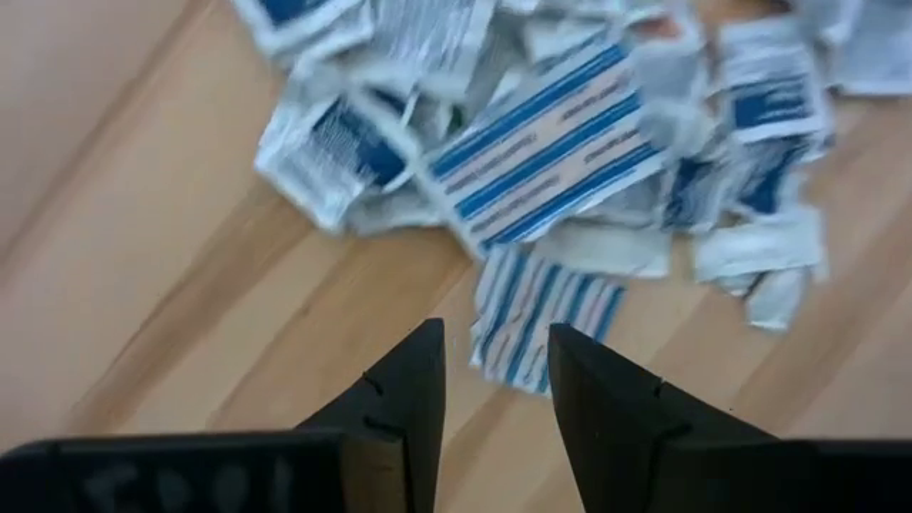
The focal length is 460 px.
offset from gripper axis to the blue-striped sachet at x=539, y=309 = right by 0.026 meters and down by 0.039 meters
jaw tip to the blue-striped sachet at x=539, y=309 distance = 0.106 meters
